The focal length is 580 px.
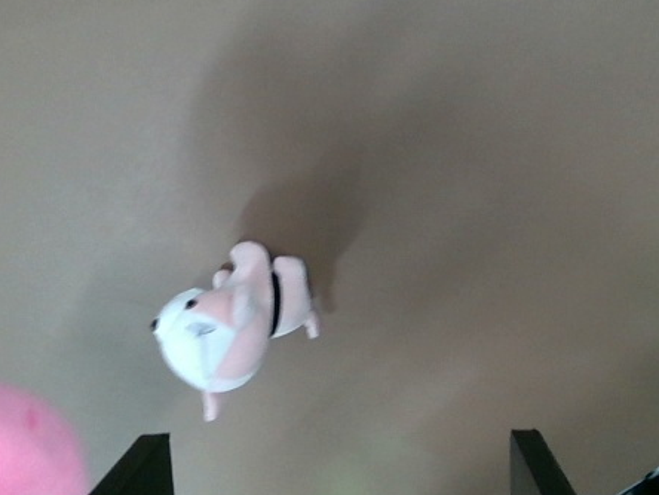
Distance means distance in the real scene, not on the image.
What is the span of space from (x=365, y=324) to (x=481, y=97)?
1.043 feet

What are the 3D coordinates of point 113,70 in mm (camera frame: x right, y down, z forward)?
(-217, -179, 593)

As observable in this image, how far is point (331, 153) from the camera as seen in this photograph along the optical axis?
0.614 meters

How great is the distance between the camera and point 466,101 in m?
0.565

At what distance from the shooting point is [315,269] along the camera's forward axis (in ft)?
2.280

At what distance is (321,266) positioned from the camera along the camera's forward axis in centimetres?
69.2

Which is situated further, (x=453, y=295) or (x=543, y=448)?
(x=453, y=295)

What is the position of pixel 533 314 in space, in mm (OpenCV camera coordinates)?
(253, 83, 694)

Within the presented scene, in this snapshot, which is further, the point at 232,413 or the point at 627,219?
the point at 232,413

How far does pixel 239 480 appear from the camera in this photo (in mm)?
925

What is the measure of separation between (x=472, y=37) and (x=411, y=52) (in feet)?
0.195

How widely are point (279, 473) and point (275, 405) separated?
0.149 m

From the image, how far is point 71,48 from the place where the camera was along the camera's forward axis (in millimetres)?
585

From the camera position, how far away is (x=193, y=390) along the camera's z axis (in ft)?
2.710

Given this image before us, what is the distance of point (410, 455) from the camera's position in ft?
2.796

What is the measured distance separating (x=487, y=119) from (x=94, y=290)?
0.522 meters

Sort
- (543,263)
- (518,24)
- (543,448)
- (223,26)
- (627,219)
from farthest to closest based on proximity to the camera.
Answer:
(543,263), (627,219), (223,26), (518,24), (543,448)
